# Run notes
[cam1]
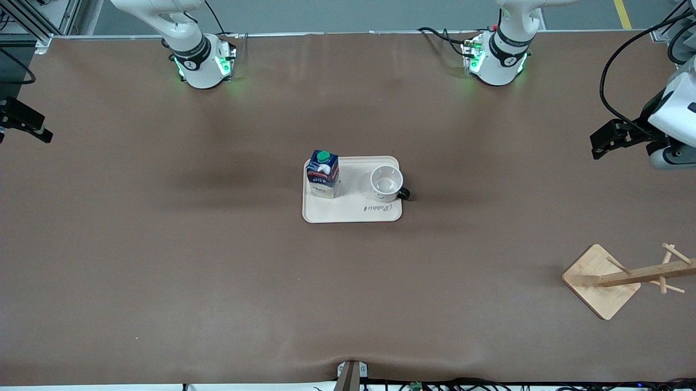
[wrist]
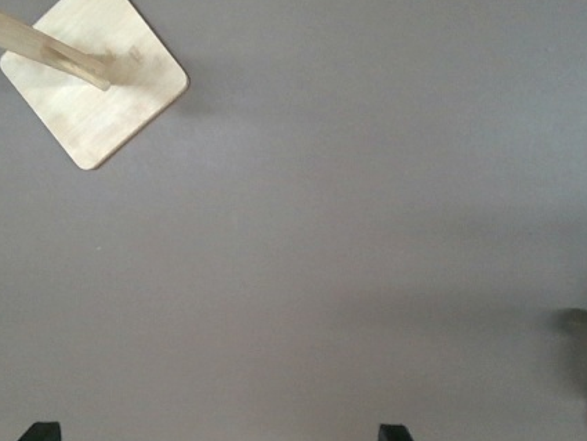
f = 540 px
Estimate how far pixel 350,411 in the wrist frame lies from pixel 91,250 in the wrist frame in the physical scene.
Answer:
0.357 m
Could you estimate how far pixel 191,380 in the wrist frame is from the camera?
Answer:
0.624 m
